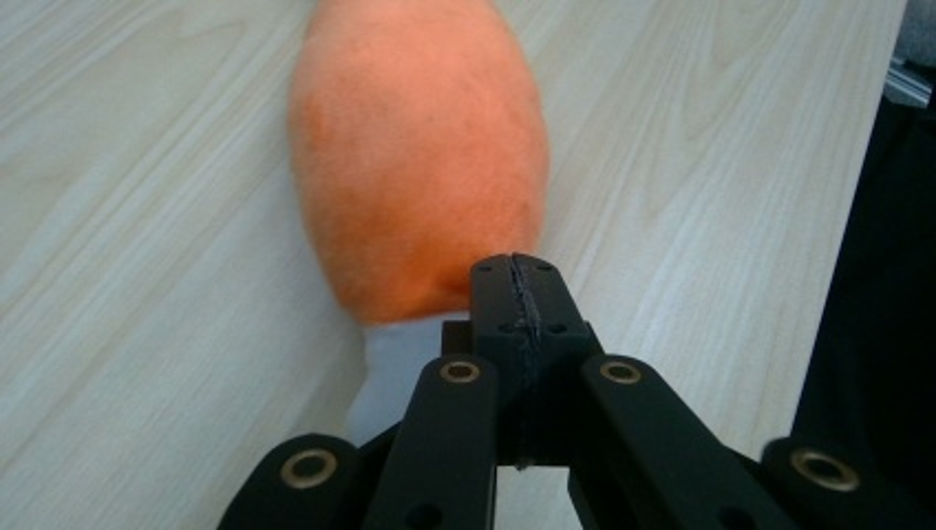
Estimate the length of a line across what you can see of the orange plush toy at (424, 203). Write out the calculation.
Actual size ≈ 6.5 cm
Edge pixels: (308, 228), (546, 178)
Apparent size = √((546 − 308)² + (228 − 178)²) = 243 px
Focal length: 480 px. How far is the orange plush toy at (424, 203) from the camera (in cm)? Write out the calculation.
Distance from the camera = focal length × actual size / apparent size = 480 × 6.5 / 243 = 12.8 cm
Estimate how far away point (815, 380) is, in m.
0.264
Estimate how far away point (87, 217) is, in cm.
14.8
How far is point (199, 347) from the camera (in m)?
0.140
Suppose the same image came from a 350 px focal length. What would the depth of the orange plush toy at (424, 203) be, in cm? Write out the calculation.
Distance from the camera = focal length × actual size / apparent size = 350 × 6.5 / 243 = 9.4 cm
